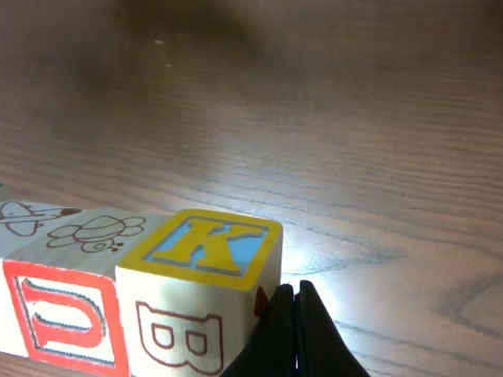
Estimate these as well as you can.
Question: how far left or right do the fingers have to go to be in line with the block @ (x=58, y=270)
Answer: left: 5.8 centimetres

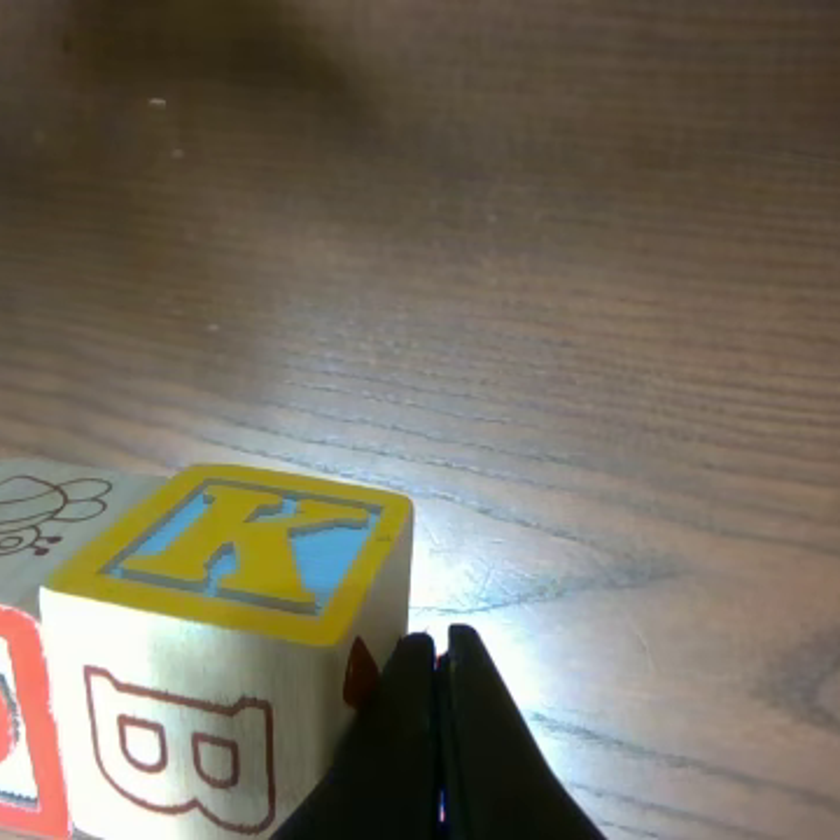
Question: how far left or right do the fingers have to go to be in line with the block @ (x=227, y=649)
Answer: left: 1.9 centimetres

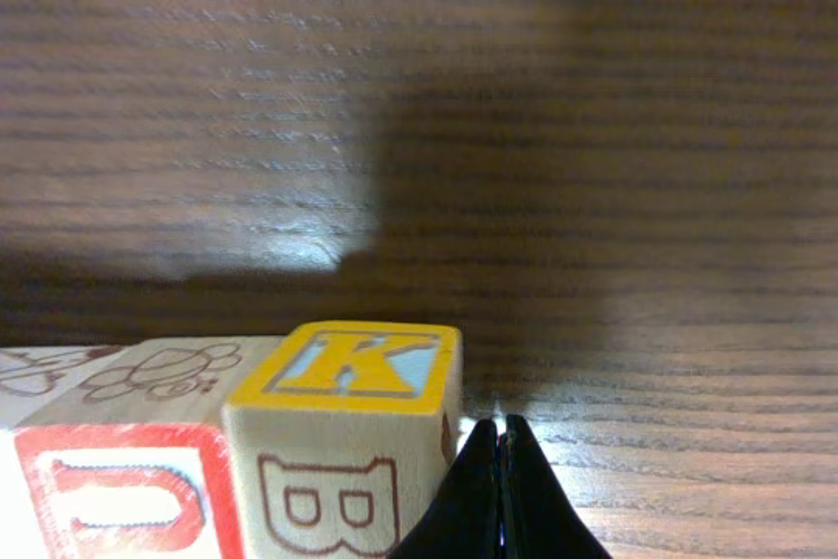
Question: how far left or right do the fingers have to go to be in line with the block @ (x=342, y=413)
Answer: left: 2.0 centimetres

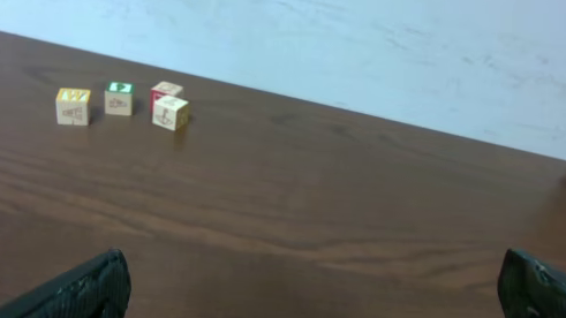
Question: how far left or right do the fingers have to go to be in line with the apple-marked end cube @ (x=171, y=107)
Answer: left: 16.4 centimetres

